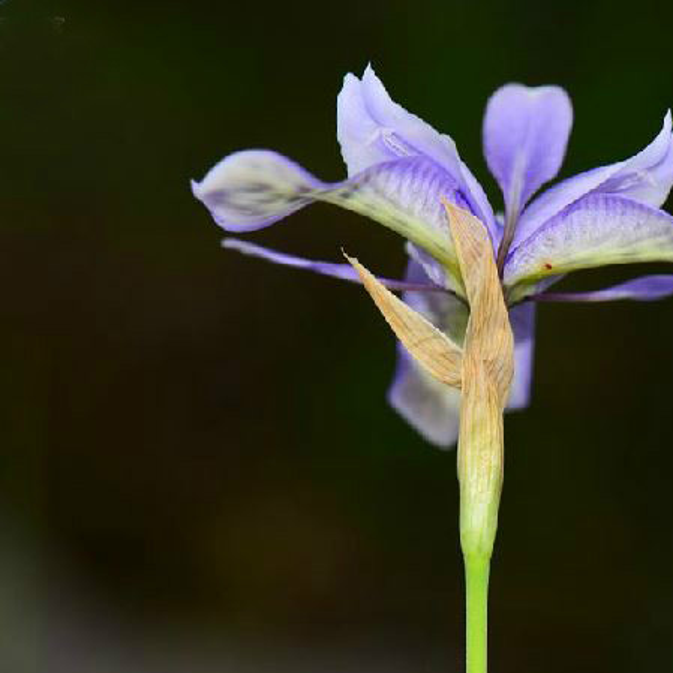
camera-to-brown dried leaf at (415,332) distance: 8.5 inches
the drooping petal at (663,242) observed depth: 8.4 inches
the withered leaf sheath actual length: 1.5 inches
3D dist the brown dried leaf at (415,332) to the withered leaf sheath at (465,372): 0.3 inches
